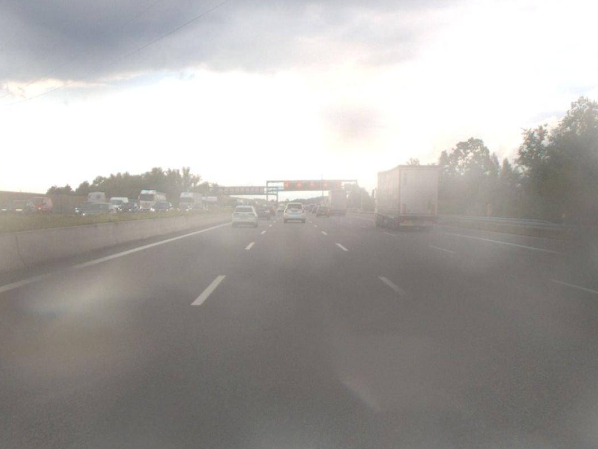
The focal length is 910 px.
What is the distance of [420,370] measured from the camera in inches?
334

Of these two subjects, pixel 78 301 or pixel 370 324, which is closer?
pixel 370 324

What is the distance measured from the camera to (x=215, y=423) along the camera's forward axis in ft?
21.2

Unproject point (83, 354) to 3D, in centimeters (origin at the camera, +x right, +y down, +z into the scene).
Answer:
(-222, 128, 945)

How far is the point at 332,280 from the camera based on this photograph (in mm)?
18869

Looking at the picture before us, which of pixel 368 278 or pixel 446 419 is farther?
pixel 368 278

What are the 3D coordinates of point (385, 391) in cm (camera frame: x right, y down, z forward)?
(72, 132, 759)

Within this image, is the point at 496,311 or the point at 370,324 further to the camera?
the point at 496,311

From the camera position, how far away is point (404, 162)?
55456 mm

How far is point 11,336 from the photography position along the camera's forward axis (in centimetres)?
1046

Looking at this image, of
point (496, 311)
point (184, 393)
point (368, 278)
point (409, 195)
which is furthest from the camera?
point (409, 195)

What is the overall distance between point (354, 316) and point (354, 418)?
5893 mm

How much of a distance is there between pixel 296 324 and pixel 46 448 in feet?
20.1

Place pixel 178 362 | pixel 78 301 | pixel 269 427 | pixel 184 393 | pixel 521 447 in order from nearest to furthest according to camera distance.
pixel 521 447 → pixel 269 427 → pixel 184 393 → pixel 178 362 → pixel 78 301

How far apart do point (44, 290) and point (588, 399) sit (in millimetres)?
11275

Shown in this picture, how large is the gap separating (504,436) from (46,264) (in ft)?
60.8

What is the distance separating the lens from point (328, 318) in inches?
479

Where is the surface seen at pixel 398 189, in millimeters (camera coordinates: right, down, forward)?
(6107, -2044, 55805)

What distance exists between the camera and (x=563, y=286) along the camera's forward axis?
18.0 meters

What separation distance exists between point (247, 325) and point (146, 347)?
2013 millimetres

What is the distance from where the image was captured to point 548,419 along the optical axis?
6665 mm

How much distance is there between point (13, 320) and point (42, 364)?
346 cm

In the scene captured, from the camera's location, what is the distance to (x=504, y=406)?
7015 mm
